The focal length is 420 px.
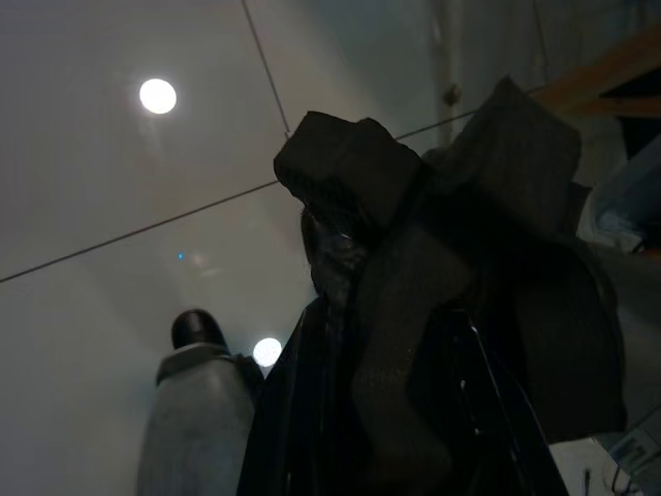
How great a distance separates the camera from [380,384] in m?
0.077

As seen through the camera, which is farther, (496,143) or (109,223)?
(109,223)

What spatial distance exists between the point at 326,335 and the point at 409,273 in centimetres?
2.2

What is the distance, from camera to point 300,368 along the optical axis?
0.081 meters

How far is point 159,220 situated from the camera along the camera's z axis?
23.90 inches

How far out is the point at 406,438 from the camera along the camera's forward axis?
0.239 ft

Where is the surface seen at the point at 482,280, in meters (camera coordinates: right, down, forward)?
(0.032, 0.008, 0.091)

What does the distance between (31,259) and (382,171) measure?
0.614 m

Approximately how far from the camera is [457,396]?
0.252 feet

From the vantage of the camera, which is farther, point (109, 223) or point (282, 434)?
point (109, 223)

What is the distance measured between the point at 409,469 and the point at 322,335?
0.030 metres

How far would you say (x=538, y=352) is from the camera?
88mm

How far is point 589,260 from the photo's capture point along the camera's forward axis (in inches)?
3.54

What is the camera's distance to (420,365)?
8.2 centimetres

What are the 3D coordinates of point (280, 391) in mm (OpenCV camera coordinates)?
(-10, 28, 80)

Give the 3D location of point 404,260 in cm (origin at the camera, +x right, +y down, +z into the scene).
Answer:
(1.4, 0.3, 8.4)

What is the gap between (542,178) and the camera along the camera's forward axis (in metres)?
0.081

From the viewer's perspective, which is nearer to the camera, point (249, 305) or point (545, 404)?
point (545, 404)

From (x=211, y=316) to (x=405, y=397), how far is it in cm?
56.7
